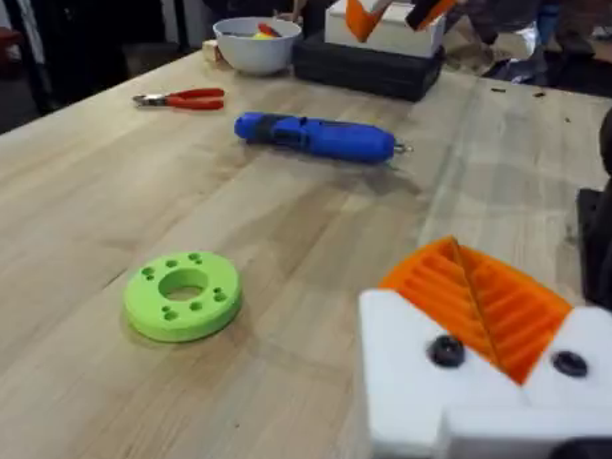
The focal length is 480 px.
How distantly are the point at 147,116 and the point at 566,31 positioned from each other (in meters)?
1.616

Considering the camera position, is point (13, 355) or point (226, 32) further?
point (226, 32)

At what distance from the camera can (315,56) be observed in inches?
32.15

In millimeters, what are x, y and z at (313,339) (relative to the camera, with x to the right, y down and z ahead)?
(6, 84, 370)

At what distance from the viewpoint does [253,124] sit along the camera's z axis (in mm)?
623

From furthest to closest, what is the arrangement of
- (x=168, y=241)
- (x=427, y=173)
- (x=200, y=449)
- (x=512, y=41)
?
(x=512, y=41)
(x=427, y=173)
(x=168, y=241)
(x=200, y=449)

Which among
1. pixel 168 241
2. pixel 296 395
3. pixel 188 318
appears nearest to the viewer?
pixel 296 395

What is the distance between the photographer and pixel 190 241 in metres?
0.470

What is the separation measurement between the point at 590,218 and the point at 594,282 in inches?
3.97

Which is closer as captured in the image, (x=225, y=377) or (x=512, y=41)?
(x=225, y=377)

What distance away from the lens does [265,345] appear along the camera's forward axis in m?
0.366

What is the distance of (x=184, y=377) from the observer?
0.341 metres

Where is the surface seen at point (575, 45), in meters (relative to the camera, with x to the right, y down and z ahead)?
(0.890, -0.606, 1.551)

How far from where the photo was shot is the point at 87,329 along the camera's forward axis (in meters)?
0.377

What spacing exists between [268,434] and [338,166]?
0.363 meters

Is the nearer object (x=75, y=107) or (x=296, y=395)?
(x=296, y=395)

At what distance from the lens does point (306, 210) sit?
20.27 inches

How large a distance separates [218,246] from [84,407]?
0.599 feet

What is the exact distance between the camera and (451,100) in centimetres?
79.6

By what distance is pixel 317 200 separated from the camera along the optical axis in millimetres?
533

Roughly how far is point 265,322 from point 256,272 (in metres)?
0.062

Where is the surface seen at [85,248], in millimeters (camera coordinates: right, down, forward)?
(-201, 17, 458)

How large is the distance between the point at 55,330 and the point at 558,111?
777mm
